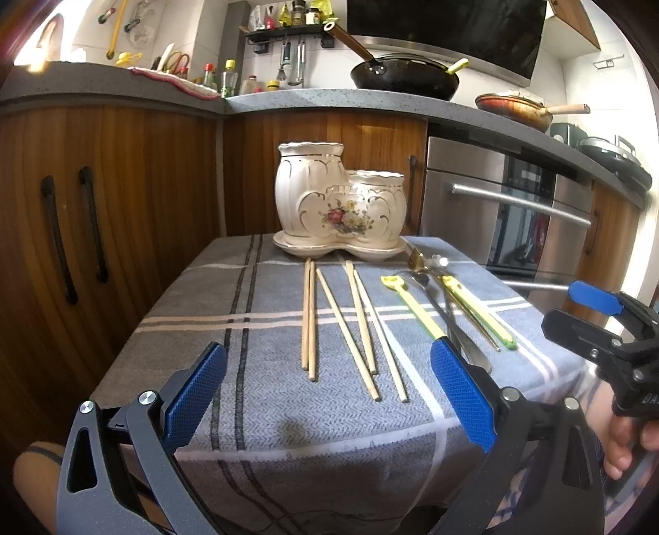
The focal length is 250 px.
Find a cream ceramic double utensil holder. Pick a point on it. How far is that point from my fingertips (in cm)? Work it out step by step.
Where the fingertips would meet: pixel (329, 338), depth ≈ 13.1 cm
Cream ceramic double utensil holder: pixel (340, 202), depth ≈ 30.0 cm
Ahead = object depth - fingertip depth = 30.0 - 13.1 = 16.9 cm
Right of the fingertips ≈ 1.3 cm
Down from the fingertips ≈ -11.9 cm
Distance = √(ahead² + right² + down²) = √(16.9² + 1.3² + (-11.9)²) = 20.7 cm
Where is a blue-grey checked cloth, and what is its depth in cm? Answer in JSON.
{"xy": [264, 329], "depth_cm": 19.7}
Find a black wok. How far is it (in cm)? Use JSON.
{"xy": [406, 76], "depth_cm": 52.4}
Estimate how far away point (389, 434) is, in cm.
11.7
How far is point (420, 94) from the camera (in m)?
0.572
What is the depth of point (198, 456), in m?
0.096
